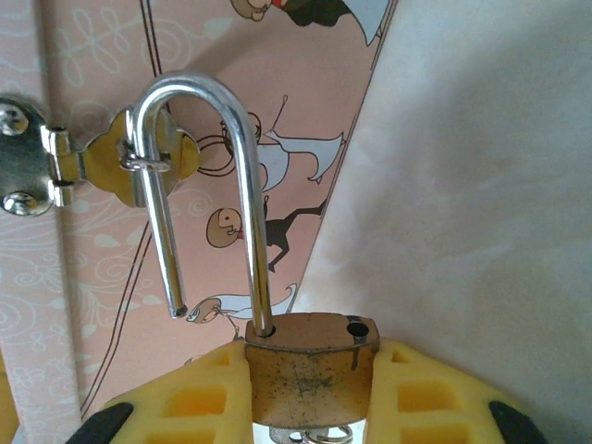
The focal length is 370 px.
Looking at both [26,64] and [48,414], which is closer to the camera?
[26,64]

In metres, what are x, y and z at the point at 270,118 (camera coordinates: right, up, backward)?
(-0.007, 0.027, -0.093)

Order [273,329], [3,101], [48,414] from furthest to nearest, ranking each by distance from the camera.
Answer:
[48,414] > [273,329] > [3,101]

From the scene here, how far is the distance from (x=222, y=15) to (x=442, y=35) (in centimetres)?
4.7

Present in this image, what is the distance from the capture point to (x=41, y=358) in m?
0.10

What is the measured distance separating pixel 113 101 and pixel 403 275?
3.02 inches

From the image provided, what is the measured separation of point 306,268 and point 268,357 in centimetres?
5.3

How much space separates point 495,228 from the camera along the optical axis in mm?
70

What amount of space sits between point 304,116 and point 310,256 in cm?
4.9

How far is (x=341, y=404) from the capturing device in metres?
0.08

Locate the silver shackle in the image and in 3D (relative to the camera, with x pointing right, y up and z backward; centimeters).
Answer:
(253, 231), at (-0.9, -0.1, -7.6)

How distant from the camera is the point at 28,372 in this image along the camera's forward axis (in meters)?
0.10

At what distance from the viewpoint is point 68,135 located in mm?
70

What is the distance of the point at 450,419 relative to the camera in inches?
2.30

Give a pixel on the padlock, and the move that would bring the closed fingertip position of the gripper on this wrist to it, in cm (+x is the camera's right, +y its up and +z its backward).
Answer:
[310, 361], offset (0.2, 0.7, 1.6)

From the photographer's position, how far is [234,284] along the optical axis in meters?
0.12

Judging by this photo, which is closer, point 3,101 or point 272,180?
point 3,101

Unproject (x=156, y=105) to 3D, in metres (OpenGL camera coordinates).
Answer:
(-0.026, 0.022, -0.066)

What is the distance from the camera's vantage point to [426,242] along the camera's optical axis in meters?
0.08
